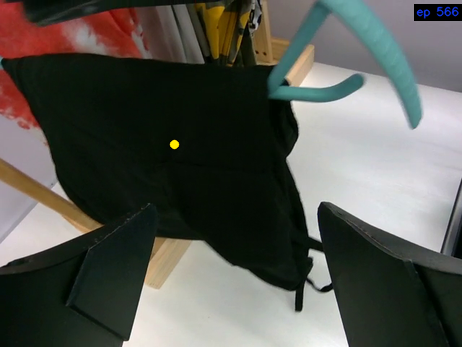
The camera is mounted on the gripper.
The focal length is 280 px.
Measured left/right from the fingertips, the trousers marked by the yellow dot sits 40 mm left.
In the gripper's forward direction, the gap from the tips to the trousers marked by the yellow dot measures 49 mm.
